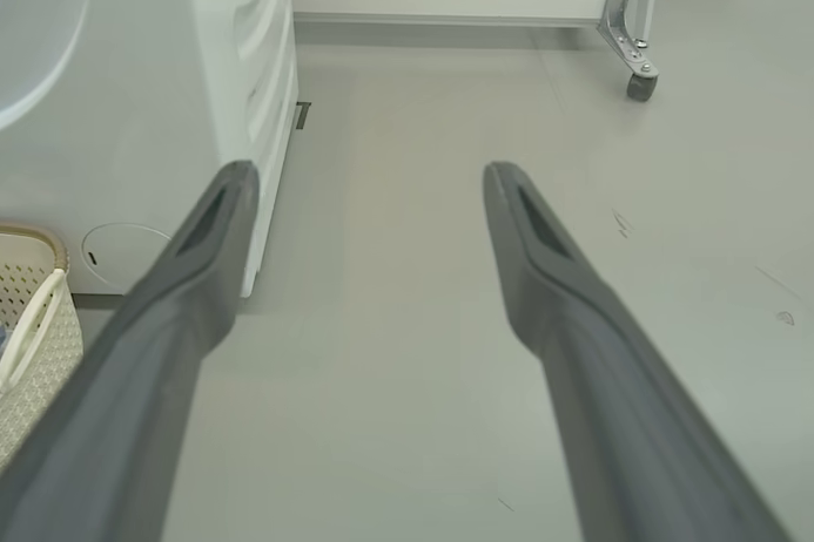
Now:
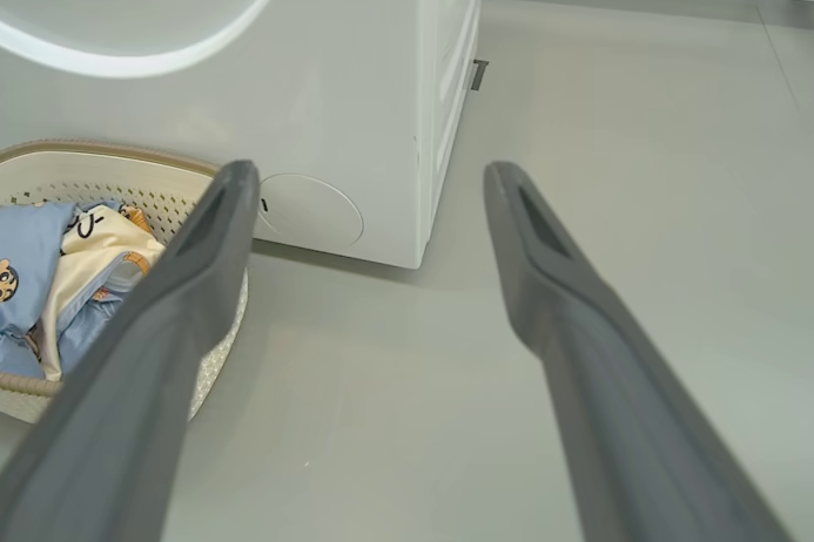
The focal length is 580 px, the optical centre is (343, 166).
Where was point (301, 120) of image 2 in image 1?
[116, 171]
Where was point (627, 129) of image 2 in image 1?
[432, 149]
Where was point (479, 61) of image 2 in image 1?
[302, 103]
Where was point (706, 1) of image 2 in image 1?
[492, 35]
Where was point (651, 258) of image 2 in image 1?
[456, 256]
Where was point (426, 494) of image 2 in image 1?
[274, 498]
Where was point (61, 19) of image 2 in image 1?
out of view
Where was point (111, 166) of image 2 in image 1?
out of view
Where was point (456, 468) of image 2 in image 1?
[299, 469]
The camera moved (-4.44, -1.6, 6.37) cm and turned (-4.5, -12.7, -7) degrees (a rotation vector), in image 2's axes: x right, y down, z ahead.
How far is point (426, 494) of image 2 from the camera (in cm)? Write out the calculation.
Match in image 1: (274, 498)
Lens distortion: small
With the camera's turn undone = (274, 498) rotated by (4.5, 12.7, 7) degrees = (368, 435)
Parallax in y = 435 - 494 = -59 px
Pixels from centre = 435 - 166 = 269 px
Depth = (focal length · move down - pixels from centre · move ahead) / parallax = (580 · (-1.6) - 269 · 6.37) / (-59) = (-928 - 1713.53) / (-59) = -2641.53 / (-59) = 44.8 cm
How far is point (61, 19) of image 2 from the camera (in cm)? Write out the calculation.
Match in image 1: out of view, so can't triangulate
Depth ≈ 50.6 cm
